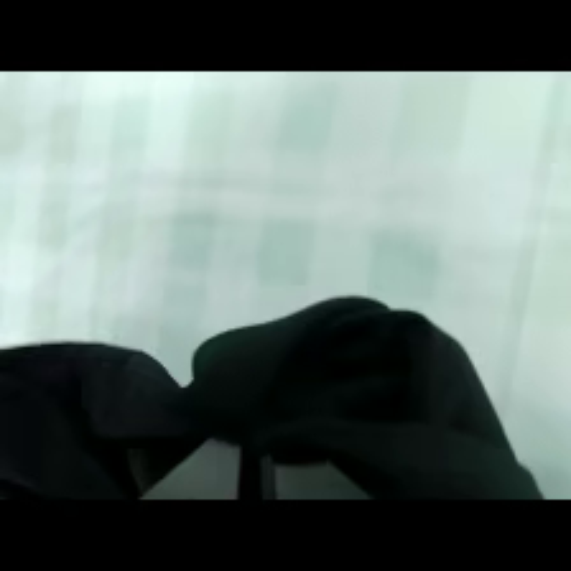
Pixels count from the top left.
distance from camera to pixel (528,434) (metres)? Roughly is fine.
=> 0.29 metres
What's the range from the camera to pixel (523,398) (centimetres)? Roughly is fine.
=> 29 centimetres
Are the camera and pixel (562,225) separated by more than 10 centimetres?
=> yes
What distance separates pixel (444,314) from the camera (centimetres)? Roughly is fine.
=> 31 centimetres
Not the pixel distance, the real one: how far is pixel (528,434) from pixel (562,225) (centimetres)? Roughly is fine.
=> 10 centimetres
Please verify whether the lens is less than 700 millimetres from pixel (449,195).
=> yes
